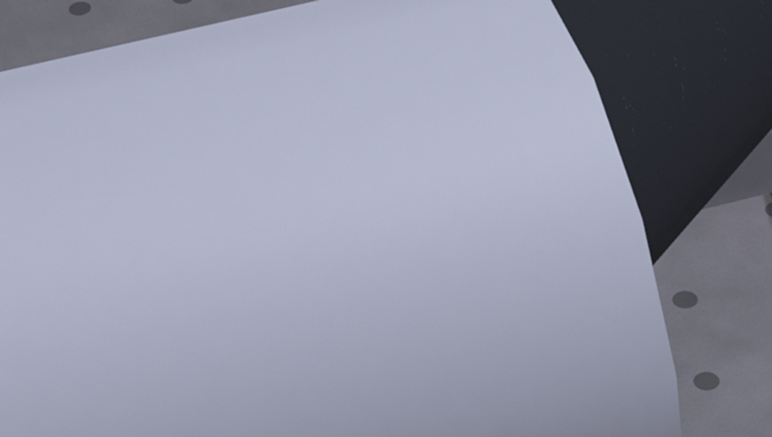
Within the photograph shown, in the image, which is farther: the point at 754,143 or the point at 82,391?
the point at 754,143

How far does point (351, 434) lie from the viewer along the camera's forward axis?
400 millimetres

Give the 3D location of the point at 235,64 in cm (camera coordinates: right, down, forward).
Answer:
(-2.0, -2.0, 42.0)

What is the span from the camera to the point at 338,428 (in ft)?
1.311

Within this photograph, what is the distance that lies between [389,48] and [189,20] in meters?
1.076

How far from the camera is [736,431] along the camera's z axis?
1270 mm

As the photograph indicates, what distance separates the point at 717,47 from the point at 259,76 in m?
0.240

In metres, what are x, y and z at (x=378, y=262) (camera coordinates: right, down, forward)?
(-0.001, 0.006, 0.401)

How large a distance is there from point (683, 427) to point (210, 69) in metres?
0.872

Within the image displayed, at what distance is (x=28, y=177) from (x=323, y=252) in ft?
0.128

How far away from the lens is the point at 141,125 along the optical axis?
0.411 m

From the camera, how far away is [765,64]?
0.693 meters

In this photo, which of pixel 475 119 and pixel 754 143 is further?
pixel 754 143

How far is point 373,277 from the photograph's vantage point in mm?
400

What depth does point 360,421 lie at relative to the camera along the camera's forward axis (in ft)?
1.313

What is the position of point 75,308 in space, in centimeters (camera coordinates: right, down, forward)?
(-3.9, 1.1, 39.6)

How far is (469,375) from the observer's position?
40.3 centimetres

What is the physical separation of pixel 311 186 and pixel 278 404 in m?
0.029

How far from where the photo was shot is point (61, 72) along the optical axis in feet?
1.407
